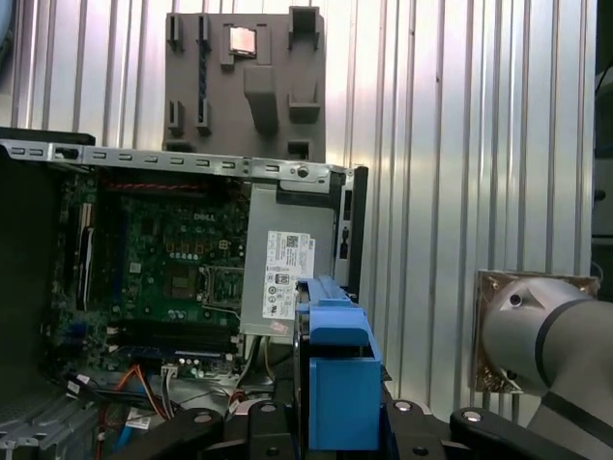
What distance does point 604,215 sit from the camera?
97.8 cm

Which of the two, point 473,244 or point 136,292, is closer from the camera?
point 136,292

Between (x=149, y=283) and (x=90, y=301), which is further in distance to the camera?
(x=149, y=283)

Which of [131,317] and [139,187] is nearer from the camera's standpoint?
[139,187]

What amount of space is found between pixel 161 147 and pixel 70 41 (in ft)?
0.618

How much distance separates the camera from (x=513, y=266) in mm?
517

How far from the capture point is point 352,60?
51.9 centimetres

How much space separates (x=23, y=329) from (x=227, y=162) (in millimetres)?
309

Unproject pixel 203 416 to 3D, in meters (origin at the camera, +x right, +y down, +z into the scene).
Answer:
(-0.029, 0.052, 0.105)

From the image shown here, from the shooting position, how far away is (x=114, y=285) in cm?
46.0

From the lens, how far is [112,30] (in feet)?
1.661

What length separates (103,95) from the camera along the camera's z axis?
19.76 inches

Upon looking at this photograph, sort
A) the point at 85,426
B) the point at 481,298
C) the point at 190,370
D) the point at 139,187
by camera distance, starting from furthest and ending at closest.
the point at 481,298, the point at 190,370, the point at 85,426, the point at 139,187

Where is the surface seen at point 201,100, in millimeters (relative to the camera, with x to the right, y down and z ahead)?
(-133, -165, 485)

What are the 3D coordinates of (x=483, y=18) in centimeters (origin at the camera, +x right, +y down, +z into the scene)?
(24.6, -29.3, 53.1)

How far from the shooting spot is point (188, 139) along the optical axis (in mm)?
493

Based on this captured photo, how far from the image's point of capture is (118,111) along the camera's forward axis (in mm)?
502

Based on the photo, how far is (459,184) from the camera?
1.698 feet

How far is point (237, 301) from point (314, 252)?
17.5 centimetres

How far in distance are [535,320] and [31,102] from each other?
678mm

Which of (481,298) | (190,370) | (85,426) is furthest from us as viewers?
(481,298)

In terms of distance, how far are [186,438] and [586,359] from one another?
15.53 inches

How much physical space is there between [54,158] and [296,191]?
8.19 inches
